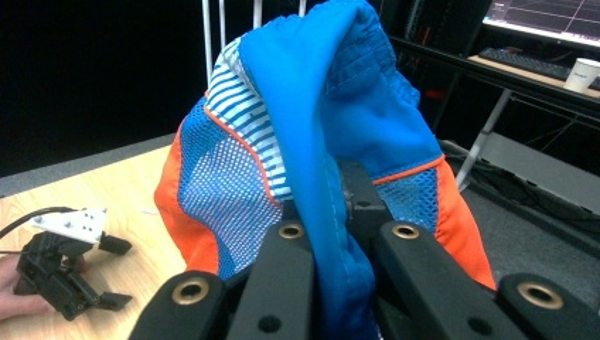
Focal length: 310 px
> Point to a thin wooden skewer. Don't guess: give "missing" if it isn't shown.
missing
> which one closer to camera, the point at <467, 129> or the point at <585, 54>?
The point at <585, 54> is the nearer one.
